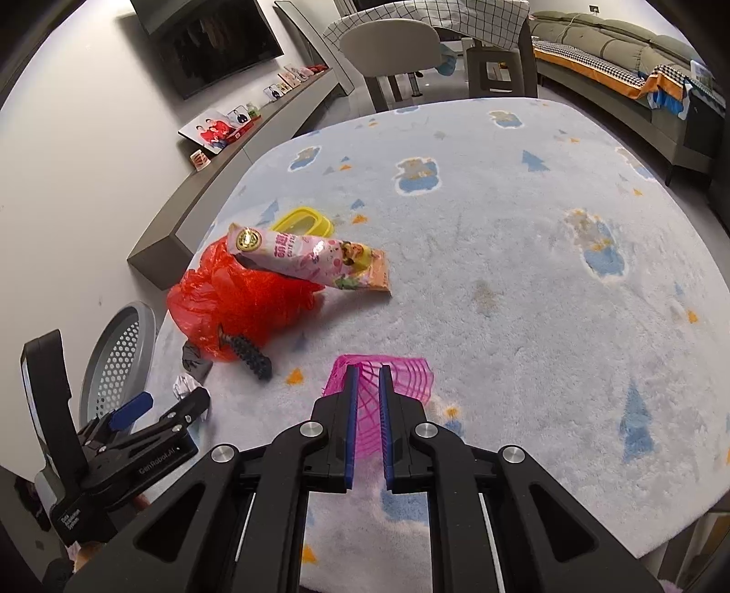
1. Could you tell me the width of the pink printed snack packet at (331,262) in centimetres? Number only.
3.3
